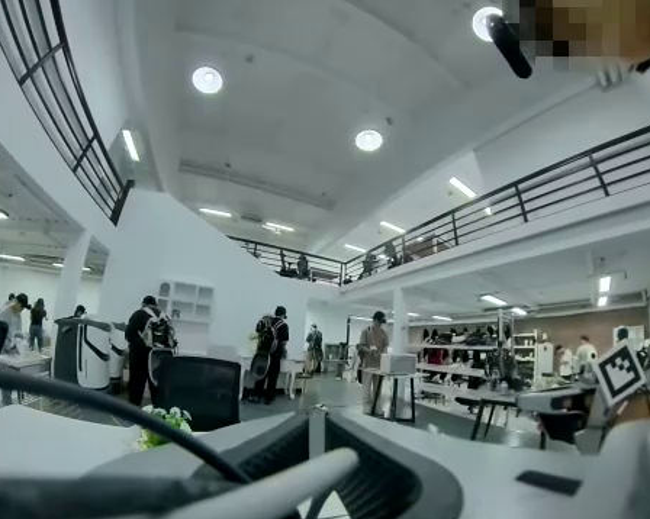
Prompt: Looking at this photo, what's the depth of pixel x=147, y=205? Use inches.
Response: approx. 142.2 in

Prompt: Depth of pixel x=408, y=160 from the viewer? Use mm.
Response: approx. 5268 mm

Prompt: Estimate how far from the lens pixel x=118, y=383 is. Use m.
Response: approx. 2.081 m

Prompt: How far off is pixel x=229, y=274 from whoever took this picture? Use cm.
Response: approx. 387.4 cm

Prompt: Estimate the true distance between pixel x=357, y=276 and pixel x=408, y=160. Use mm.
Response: approx. 3807 mm

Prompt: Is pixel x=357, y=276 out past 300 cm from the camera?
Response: yes

